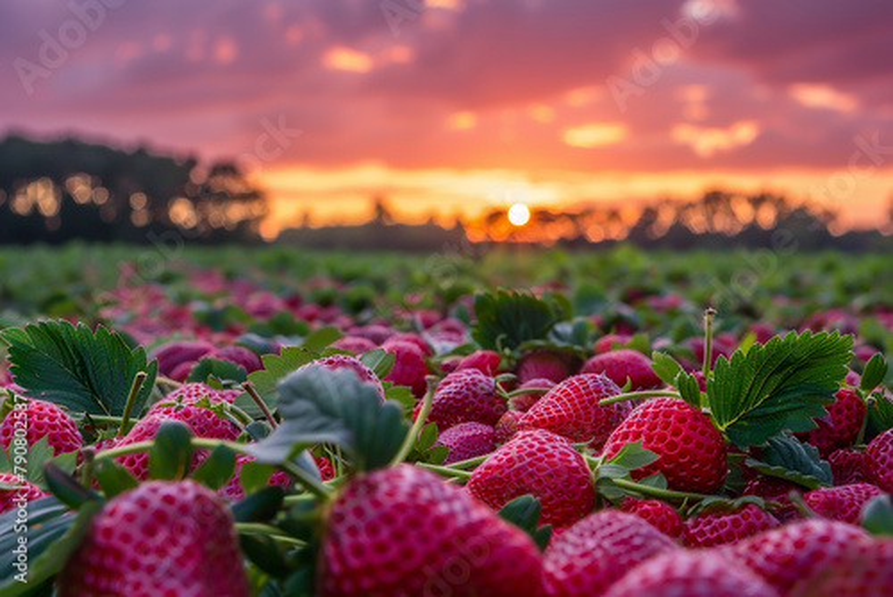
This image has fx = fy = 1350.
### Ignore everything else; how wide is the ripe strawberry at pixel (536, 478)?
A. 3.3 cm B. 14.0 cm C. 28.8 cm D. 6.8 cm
A. 3.3 cm

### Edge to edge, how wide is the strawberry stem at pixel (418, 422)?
0.2 cm

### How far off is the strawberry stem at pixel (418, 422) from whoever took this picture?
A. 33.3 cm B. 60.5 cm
A. 33.3 cm

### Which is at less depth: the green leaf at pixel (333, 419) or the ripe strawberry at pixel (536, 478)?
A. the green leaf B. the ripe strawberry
A. the green leaf

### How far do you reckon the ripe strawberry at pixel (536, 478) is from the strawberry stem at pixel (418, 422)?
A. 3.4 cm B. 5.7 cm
B. 5.7 cm

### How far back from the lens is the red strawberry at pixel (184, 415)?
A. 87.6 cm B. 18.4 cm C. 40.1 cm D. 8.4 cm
C. 40.1 cm

